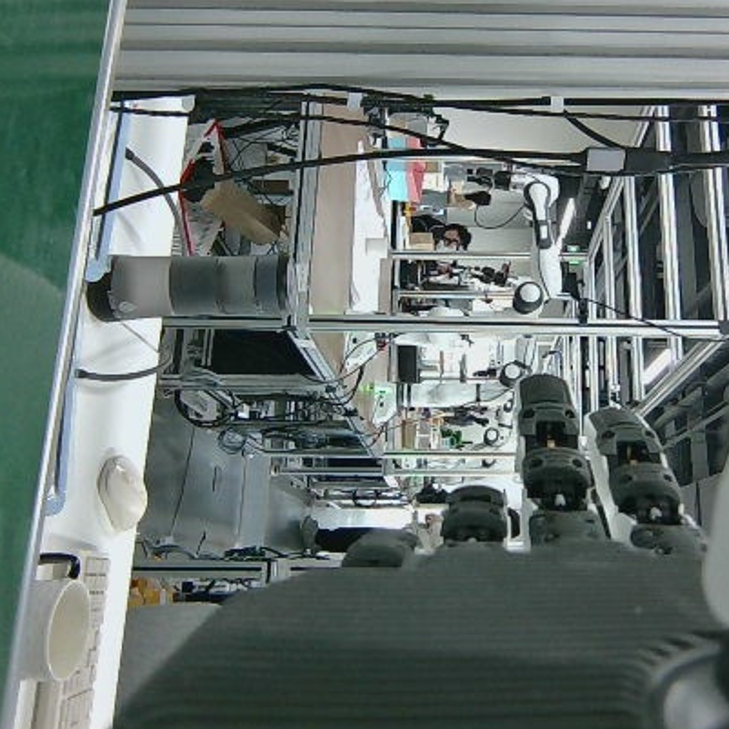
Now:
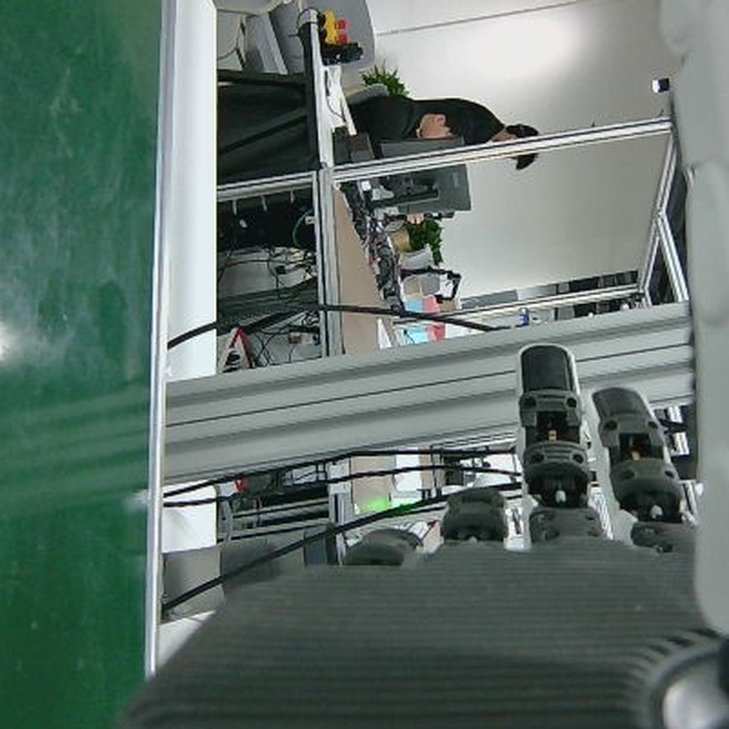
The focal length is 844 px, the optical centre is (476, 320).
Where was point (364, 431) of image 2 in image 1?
[327, 61]
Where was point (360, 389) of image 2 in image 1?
[329, 20]
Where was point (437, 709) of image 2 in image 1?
on the gripper
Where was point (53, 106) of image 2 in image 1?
out of view
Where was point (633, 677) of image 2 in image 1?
on the gripper
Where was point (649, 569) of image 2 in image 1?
on the gripper
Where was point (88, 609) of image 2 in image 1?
[28, 43]
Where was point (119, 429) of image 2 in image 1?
out of view
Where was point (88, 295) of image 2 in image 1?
out of view
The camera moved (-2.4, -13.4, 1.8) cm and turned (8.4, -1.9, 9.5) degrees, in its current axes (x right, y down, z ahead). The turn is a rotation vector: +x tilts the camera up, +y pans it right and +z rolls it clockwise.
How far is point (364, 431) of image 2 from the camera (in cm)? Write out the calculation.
Match in image 1: (327, 61)
Lens distortion: small
Without the rotation = (327, 61) rotated by (-8.4, 1.9, -9.5) degrees = (331, 216)
Disparity in y = 216 - 431 = -215 px
Pixels from centre = 216 - 320 = -104 px
Depth = (focal length · move down - pixels from centre · move ahead) / disparity = (844 · (-13.4) - (-104) · 1.8) / (-215) = (-11309.6 - (-187.2)) / (-215) = -11122.4 / (-215) = 51.7 cm
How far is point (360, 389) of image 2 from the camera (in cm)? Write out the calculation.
Match in image 1: (329, 20)
Lens distortion: small
Without the rotation = (329, 20) rotated by (-8.4, 1.9, -9.5) degrees = (327, 179)
Disparity in y = 179 - 389 = -210 px
Pixels from centre = 179 - 320 = -141 px
Depth = (focal length · move down - pixels from centre · move ahead) / disparity = (844 · (-13.4) - (-141) · 1.8) / (-210) = (-11309.6 - (-253.8)) / (-210) = -11055.8 / (-210) = 52.6 cm
